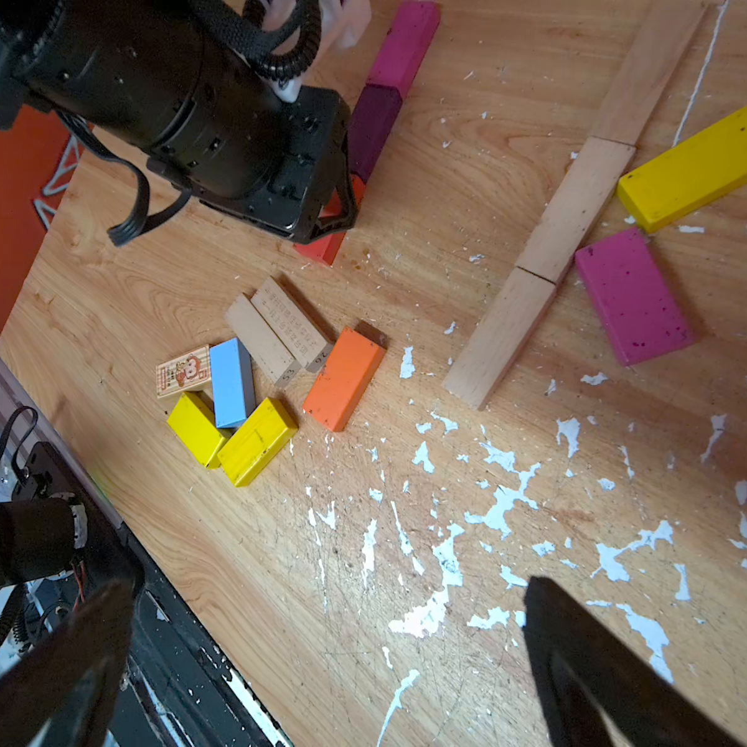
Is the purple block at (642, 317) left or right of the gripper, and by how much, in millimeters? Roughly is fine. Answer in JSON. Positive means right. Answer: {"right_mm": 152}
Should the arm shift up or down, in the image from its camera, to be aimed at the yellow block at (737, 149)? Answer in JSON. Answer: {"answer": "up"}
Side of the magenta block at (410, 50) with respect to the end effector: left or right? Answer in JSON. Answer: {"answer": "right"}
